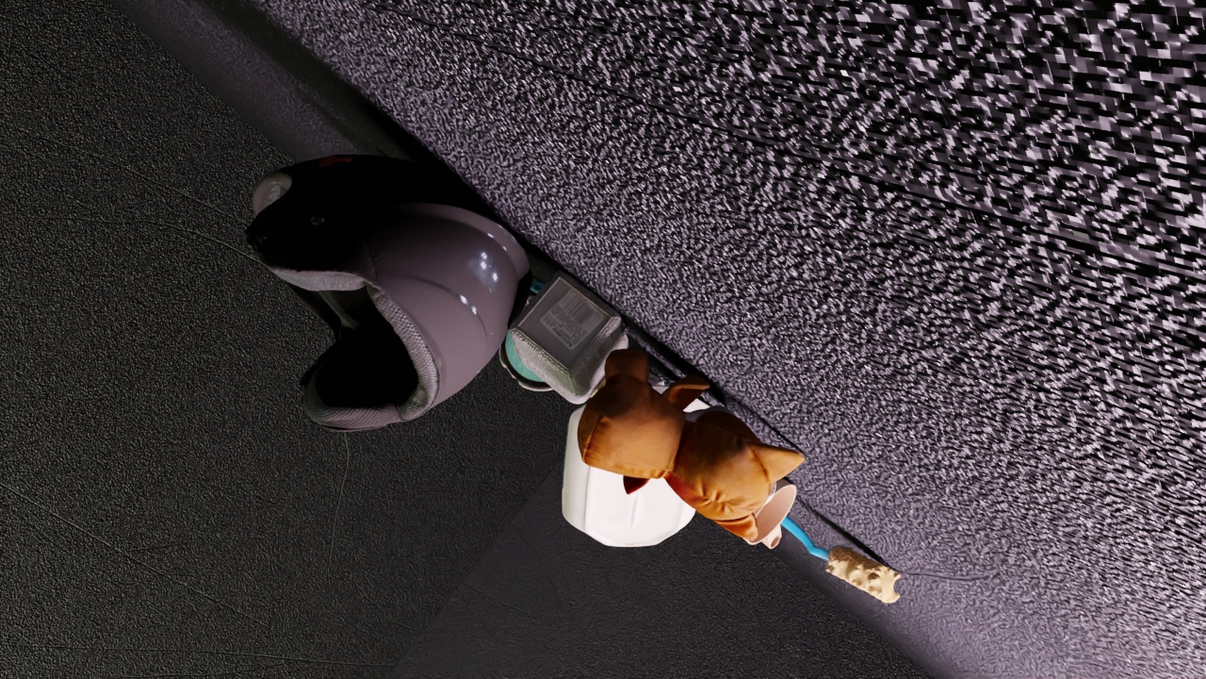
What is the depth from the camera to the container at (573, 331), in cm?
84.5
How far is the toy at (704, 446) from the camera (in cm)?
80.3
